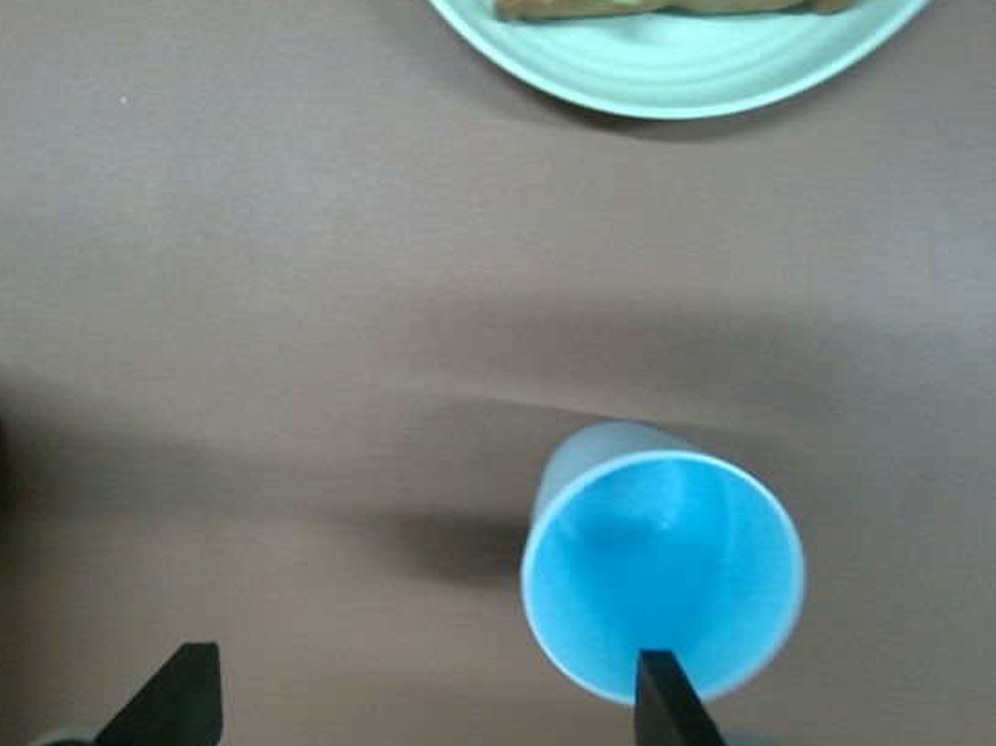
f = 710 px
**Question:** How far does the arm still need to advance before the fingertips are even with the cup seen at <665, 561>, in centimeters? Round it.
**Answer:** About 11 cm along the axis.

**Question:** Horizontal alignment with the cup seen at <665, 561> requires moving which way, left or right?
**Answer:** Right, as far as I can tell.

